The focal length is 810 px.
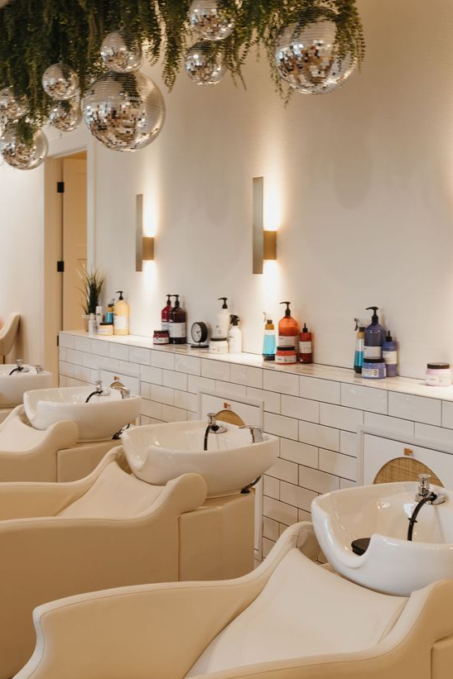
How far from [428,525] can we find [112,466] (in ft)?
4.29

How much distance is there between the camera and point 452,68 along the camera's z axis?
9.99 feet

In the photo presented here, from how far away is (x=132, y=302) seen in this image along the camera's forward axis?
532cm

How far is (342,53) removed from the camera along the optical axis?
2.57 m

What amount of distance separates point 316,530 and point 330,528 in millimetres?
62

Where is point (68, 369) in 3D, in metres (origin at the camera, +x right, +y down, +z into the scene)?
(-1.05, 0.20, 5.43)

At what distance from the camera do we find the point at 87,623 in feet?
6.36

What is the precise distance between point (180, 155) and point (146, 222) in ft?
1.83

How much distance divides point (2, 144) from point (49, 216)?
7.29ft

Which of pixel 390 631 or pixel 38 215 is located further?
pixel 38 215

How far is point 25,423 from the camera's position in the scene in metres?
3.86

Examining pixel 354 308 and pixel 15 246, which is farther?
pixel 15 246

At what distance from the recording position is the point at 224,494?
2.88m

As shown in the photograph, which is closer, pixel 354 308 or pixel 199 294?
pixel 354 308

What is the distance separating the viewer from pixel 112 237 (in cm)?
555

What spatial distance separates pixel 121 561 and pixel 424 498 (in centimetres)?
102

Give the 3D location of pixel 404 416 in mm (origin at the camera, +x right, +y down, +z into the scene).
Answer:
(645, 278, 2920)

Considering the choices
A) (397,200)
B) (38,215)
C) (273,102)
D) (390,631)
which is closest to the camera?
(390,631)

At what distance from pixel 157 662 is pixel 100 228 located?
13.4 ft

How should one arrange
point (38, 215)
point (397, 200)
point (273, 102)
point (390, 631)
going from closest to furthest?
point (390, 631)
point (397, 200)
point (273, 102)
point (38, 215)

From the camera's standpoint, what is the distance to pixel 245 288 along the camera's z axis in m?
4.24

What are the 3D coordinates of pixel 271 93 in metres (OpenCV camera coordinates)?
(0.22, -1.24, 4.00)

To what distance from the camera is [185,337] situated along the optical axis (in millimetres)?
4666
